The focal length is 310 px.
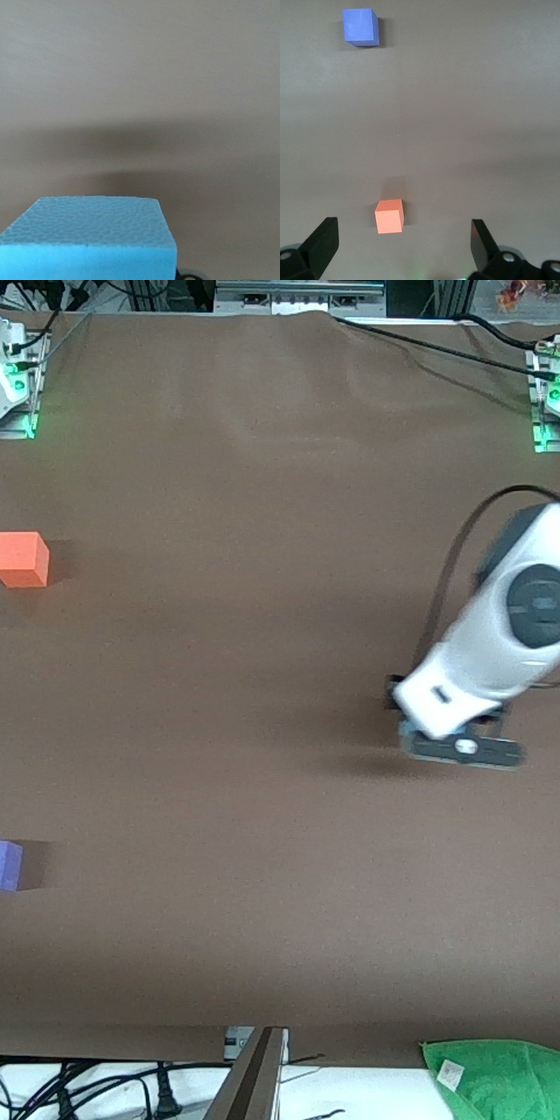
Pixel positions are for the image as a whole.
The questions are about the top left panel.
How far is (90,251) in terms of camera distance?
0.095 m

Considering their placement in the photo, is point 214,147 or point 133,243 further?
point 214,147

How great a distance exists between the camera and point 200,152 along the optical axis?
29.0cm

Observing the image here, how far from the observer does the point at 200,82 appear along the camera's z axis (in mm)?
279

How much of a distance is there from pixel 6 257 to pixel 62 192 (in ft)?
0.592

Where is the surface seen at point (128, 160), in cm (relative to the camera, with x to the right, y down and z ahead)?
(-1.1, 1.8, 27.8)

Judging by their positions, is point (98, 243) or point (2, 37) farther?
point (2, 37)

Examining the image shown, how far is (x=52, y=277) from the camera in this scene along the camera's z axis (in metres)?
0.095

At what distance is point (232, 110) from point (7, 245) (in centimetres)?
24.0

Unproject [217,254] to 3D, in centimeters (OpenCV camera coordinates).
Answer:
(7.6, 11.2, 31.0)

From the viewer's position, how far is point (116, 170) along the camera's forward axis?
10.92 inches

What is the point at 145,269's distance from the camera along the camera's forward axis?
0.098 m

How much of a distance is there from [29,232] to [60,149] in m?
0.165

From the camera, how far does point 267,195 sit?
1.014 ft

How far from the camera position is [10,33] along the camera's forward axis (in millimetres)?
242

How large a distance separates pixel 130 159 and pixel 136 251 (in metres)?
0.182

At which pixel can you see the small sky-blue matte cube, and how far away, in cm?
(83,258), 9.5 cm
